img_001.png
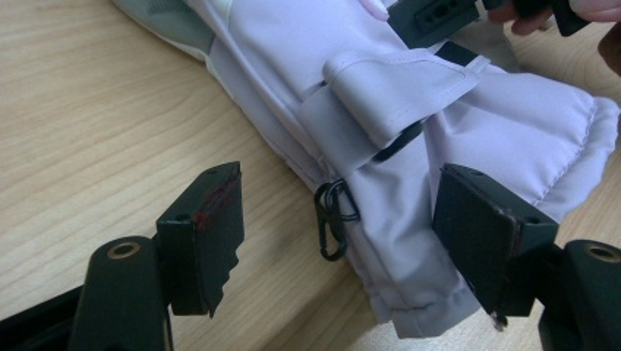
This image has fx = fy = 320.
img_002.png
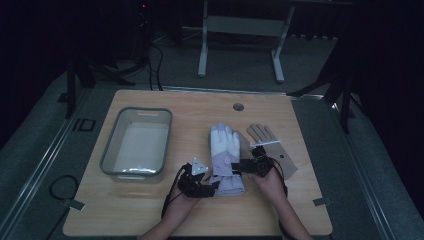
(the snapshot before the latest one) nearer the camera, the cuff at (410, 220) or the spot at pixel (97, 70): cuff at (410, 220)
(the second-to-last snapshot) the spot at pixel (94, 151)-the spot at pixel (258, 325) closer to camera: spot at pixel (258, 325)
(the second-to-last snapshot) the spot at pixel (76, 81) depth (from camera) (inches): 5.9
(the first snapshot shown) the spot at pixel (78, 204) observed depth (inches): 4.8
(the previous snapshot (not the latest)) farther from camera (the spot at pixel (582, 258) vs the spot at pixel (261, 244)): spot at pixel (261, 244)
